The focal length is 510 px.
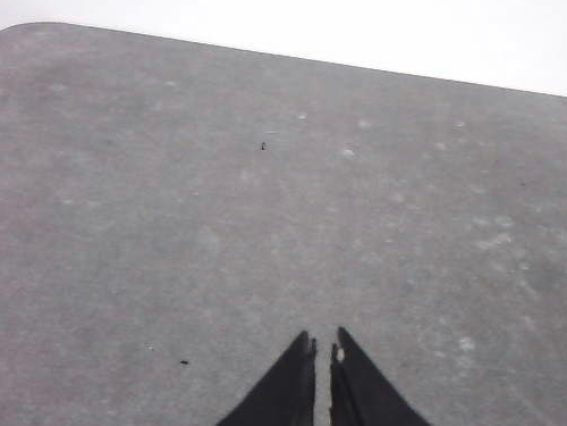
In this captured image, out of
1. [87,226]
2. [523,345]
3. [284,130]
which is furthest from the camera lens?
[284,130]

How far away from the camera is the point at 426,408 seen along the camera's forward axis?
24.5 centimetres

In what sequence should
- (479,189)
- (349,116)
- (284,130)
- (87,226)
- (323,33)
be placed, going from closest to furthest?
1. (87,226)
2. (479,189)
3. (284,130)
4. (349,116)
5. (323,33)

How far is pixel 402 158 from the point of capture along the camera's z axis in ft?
1.574

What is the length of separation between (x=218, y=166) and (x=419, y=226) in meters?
0.169

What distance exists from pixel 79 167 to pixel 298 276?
197mm

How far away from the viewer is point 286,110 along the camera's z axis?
21.50 inches

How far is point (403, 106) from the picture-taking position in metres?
0.597

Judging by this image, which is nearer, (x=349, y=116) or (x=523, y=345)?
(x=523, y=345)

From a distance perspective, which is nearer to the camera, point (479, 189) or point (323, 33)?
point (479, 189)

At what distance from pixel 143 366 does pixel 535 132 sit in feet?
1.663

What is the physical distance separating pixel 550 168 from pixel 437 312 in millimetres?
276

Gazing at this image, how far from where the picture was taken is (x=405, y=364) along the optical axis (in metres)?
0.268

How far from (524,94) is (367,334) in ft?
1.779

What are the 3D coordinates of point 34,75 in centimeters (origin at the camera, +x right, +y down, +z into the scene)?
(-25.1, -13.9, 54.9)

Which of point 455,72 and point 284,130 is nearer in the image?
point 284,130

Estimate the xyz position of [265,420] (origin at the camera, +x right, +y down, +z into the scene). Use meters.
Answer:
(-0.003, 0.034, 0.084)

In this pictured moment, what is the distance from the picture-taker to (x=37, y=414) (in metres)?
0.226

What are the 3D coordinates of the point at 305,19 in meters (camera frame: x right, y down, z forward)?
(0.029, -0.252, 0.680)

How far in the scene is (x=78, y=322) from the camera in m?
0.272

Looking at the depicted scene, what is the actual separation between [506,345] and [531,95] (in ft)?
1.688

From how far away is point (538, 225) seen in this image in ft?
1.314

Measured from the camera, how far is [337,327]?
0.285m
